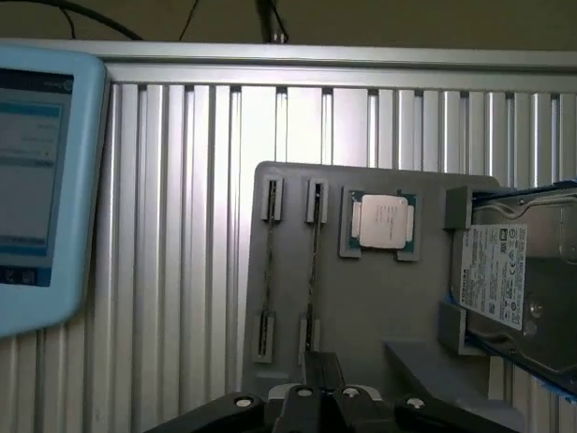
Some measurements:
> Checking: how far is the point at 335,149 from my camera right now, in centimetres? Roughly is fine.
32 centimetres.
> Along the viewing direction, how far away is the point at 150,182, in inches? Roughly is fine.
12 inches.
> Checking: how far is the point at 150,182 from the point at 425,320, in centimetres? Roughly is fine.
26 centimetres.
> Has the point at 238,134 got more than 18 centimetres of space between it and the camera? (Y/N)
Y.
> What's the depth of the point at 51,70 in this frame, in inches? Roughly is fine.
11 inches.
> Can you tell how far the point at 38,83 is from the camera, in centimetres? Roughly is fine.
29 centimetres.
